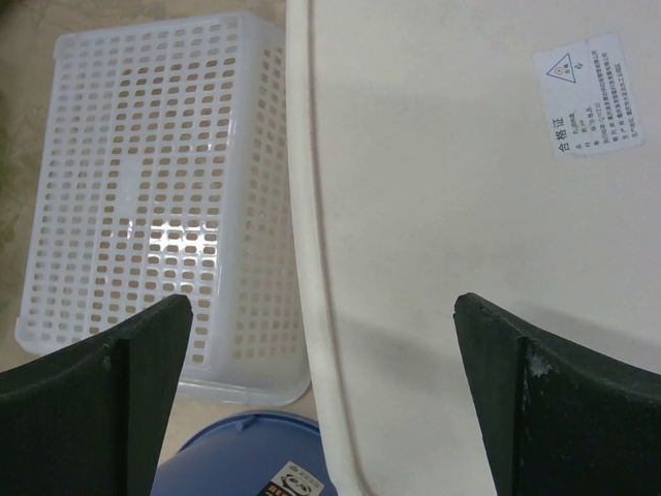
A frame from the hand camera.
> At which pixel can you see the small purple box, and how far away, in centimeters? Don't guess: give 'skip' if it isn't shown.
skip
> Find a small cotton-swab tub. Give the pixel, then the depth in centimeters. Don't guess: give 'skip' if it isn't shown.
skip
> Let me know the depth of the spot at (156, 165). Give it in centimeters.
34.3 cm.
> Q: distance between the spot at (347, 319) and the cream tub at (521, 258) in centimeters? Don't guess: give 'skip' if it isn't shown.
7.5 cm.
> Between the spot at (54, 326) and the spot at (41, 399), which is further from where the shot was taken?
The spot at (54, 326).
